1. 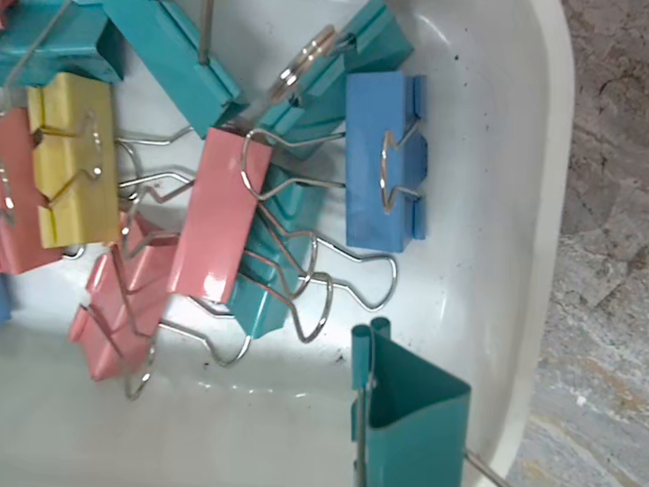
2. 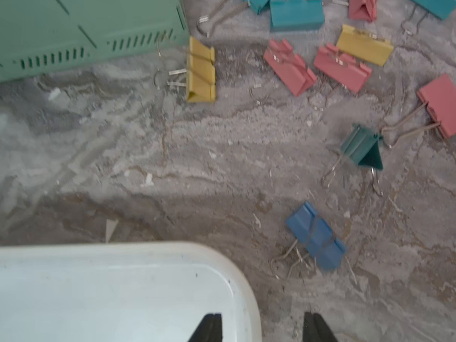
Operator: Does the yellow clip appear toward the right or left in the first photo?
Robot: left
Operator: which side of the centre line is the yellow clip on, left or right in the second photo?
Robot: right
